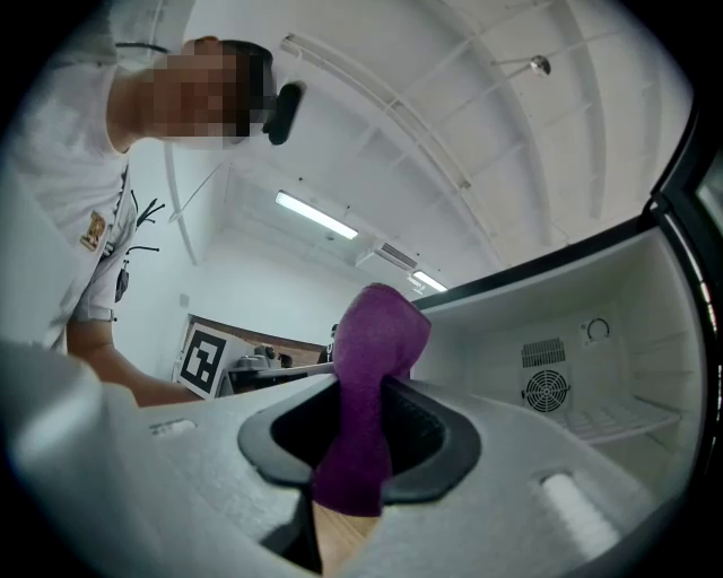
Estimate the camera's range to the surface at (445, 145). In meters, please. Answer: Maybe 1.775 meters.
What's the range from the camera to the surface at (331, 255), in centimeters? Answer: Its depth is about 365.1 centimeters.
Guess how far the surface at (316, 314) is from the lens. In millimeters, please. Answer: 3403 millimeters, roughly.
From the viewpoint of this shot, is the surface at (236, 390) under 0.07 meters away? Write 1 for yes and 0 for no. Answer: 0
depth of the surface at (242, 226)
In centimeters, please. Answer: The camera is 290.1 centimeters from the surface at (242, 226).
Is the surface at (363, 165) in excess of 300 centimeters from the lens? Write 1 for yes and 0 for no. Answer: 0
